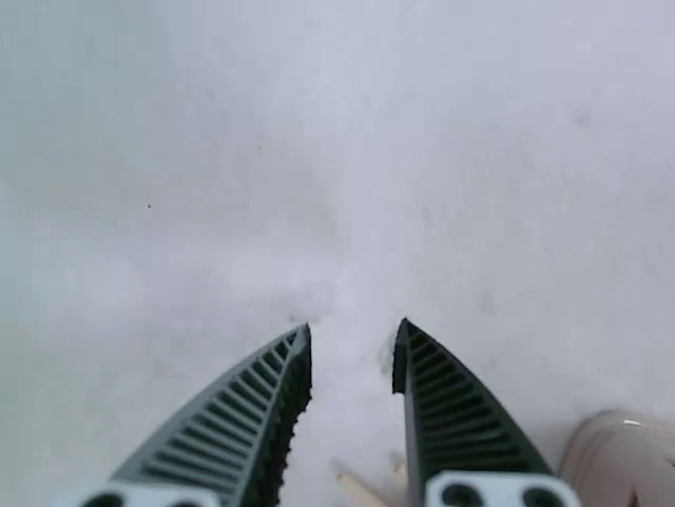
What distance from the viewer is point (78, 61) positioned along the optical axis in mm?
151

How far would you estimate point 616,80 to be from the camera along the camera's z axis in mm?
168

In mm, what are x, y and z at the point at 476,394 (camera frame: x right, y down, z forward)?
(32, 31, 103)

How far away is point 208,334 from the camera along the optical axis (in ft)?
0.556

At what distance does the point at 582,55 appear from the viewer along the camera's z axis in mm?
166

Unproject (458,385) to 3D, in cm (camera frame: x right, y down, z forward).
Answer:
(2.9, 3.0, 10.7)

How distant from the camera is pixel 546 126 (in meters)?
0.169

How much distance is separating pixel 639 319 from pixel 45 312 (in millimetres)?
217

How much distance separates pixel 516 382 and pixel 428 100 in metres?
0.110

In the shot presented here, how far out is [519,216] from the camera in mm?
174

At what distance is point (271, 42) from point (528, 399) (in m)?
0.160

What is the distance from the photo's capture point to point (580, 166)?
173mm

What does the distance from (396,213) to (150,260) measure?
86 mm

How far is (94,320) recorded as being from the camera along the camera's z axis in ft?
0.541

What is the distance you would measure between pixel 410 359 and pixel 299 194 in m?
0.072

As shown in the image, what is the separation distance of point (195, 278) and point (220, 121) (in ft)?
0.175

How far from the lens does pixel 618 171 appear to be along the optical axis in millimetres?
174

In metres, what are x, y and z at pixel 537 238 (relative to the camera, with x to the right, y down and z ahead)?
(0.077, -0.004, 0.176)
